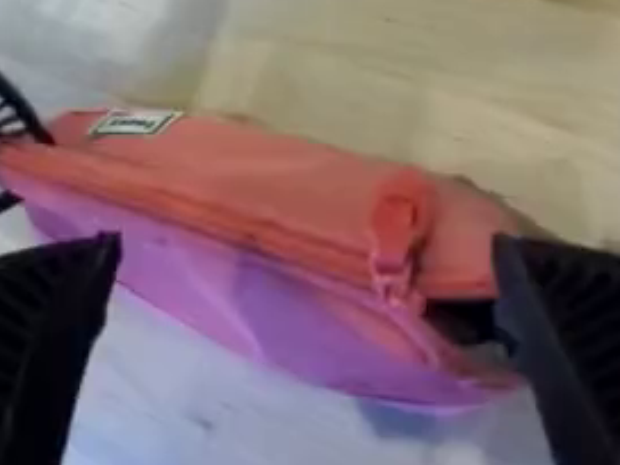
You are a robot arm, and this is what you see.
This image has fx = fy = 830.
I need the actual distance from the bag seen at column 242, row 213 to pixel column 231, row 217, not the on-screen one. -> 0.004 m
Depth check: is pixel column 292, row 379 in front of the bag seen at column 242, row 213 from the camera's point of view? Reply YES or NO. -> NO
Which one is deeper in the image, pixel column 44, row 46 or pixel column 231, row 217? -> pixel column 44, row 46
